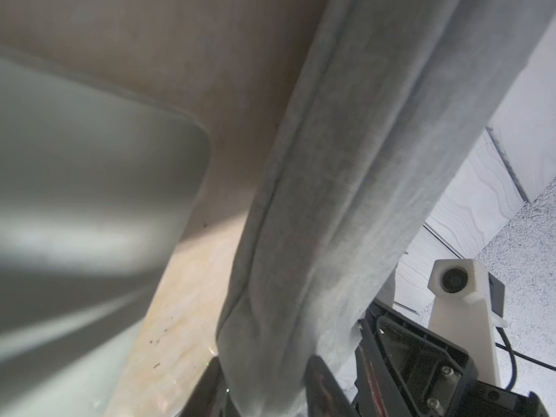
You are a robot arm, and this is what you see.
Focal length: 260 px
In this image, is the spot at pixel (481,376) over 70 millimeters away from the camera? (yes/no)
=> yes
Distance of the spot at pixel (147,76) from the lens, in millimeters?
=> Its depth is about 45 millimeters.
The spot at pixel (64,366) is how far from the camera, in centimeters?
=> 6.9 centimeters from the camera.
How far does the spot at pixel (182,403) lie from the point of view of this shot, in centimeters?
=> The depth is 30.9 centimeters.
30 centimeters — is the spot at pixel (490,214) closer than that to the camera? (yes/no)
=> no
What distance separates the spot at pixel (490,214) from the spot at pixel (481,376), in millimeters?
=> Around 429 millimeters.
